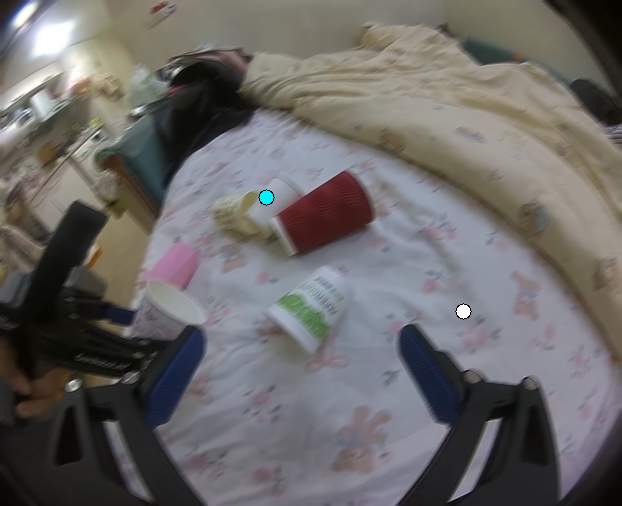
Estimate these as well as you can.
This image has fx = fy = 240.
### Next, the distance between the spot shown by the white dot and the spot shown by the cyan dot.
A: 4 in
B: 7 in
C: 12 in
C

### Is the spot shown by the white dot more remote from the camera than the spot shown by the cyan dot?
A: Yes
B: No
B

